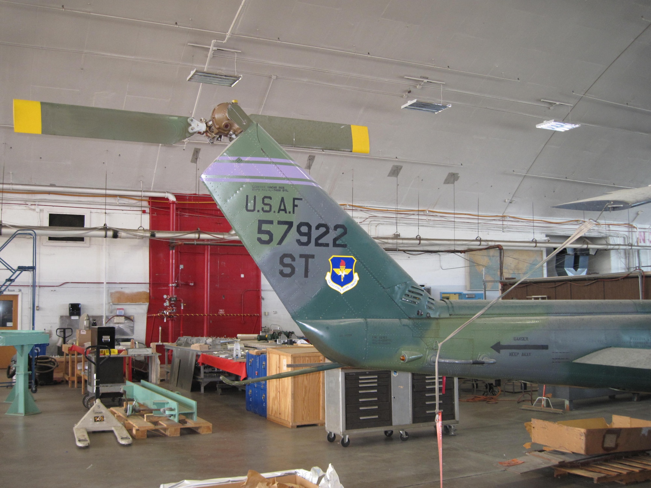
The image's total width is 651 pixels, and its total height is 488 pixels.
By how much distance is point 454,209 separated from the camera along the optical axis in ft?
49.8

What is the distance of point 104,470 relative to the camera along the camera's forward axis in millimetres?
5121

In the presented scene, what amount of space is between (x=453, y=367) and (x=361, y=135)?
1828 millimetres

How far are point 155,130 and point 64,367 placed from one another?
9.93 meters

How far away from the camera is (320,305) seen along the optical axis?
11.9 feet

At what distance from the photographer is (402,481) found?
15.8ft

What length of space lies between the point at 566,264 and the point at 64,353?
14.3 meters

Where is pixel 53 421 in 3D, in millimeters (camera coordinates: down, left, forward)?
(2447, 3743, 7328)

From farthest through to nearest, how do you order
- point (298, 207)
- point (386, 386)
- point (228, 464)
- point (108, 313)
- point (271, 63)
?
point (108, 313) > point (271, 63) > point (386, 386) > point (228, 464) > point (298, 207)

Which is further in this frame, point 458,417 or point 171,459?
point 458,417

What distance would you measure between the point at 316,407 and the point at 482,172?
9124 mm

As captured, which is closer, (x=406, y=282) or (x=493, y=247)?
(x=406, y=282)

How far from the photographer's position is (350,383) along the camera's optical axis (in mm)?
6188

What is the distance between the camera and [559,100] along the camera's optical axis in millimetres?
12031

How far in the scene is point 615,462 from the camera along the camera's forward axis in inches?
197

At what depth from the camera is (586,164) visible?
14.6 meters

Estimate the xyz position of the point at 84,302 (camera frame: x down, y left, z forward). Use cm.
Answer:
(135, 557, 1230)

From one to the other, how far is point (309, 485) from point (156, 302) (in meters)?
10.7

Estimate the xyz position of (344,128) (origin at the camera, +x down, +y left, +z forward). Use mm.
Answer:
(-727, -118, 3361)

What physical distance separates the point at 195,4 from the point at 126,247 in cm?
633

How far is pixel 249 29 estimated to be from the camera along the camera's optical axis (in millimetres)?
9148

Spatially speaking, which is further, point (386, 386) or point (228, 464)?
point (386, 386)

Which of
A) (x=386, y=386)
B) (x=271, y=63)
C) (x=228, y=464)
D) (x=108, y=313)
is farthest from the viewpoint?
(x=108, y=313)
